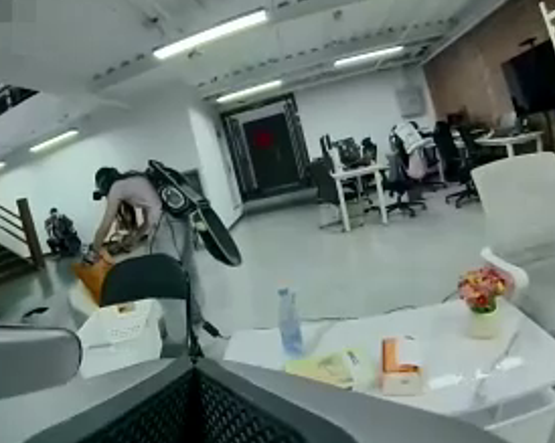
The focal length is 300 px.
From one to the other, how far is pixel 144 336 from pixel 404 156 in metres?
3.911

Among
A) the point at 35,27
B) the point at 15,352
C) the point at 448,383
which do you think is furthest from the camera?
the point at 35,27

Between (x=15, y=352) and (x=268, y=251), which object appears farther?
(x=268, y=251)

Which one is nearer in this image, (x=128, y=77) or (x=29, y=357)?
(x=29, y=357)

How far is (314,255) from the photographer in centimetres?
337.7

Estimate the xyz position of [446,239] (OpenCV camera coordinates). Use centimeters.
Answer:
(165.5, 18.2, 296.0)

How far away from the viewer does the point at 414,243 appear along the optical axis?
307.9cm

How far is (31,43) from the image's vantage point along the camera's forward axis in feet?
7.007

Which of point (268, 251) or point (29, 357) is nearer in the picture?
point (29, 357)

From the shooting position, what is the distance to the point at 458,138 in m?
4.330

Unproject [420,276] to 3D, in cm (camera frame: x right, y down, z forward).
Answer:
(110.3, 41.5, 235.4)

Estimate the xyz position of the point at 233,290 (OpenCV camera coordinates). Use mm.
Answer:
(-392, 648, 2823)

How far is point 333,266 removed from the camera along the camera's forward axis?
9.761 ft

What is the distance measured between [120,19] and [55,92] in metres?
1.285

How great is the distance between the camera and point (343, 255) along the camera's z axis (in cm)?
318.7

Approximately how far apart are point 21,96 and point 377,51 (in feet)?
20.544

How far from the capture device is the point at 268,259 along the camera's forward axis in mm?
3533

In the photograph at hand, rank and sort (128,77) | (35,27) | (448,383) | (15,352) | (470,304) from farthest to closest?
(128,77)
(35,27)
(470,304)
(448,383)
(15,352)

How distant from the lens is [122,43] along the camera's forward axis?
9.524ft

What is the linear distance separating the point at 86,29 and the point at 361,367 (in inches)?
138.51

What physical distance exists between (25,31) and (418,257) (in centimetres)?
418.5

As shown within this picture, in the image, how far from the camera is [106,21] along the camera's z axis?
237.9 centimetres

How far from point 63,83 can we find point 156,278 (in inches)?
134.13
